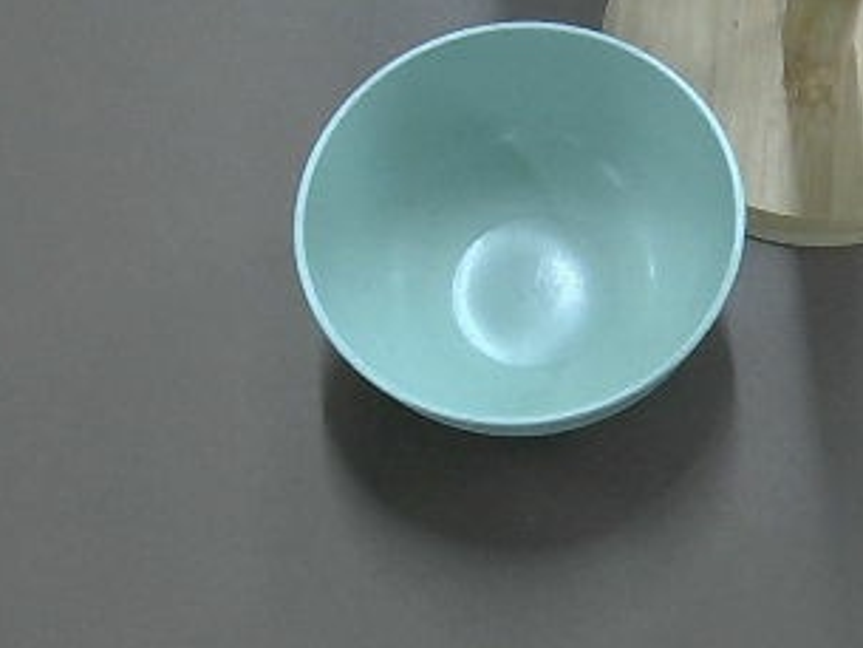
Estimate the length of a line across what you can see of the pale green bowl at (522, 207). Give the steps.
Physical span ≈ 13.0 cm
Edge pixels: (370, 76), (666, 372)
Apparent span = √((666 - 370)² + (372 - 76)²) = 419 px
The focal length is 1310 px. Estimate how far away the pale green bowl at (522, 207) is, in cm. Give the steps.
Distance = focal length × physical span / apparent span = 1310 × 13.0 / 419 = 40.6 cm
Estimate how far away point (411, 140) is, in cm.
41.8
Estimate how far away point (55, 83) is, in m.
0.47
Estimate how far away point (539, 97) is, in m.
0.42
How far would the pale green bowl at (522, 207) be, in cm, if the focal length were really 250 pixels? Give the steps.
Distance = focal length × physical span / apparent span = 250 × 13.0 / 419 = 7.8 cm
